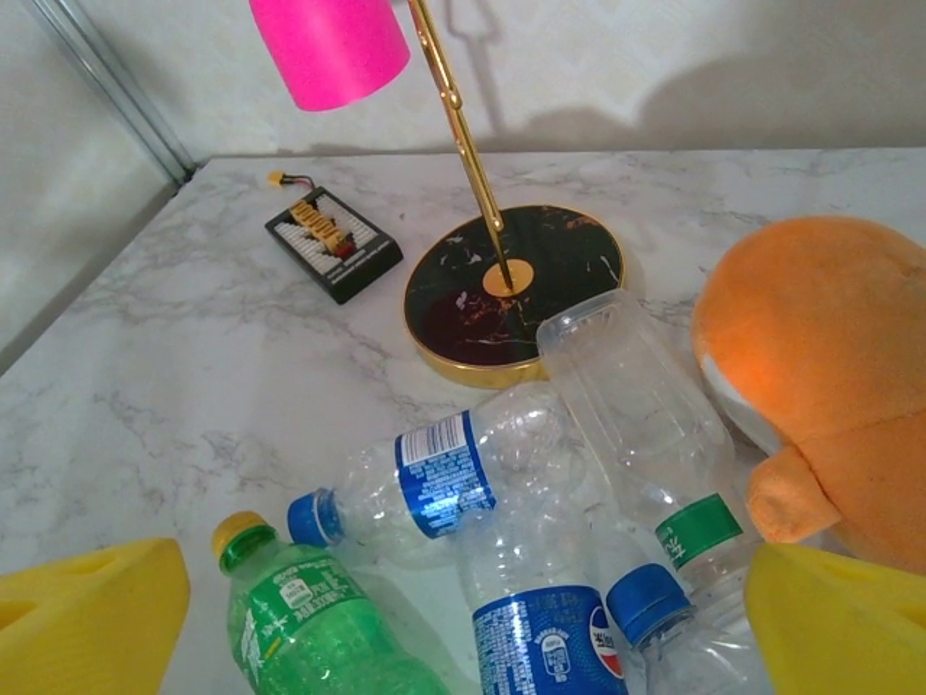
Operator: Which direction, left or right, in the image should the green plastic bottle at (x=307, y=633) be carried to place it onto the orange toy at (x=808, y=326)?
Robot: right
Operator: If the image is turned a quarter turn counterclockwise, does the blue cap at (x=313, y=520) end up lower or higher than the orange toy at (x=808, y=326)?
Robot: lower
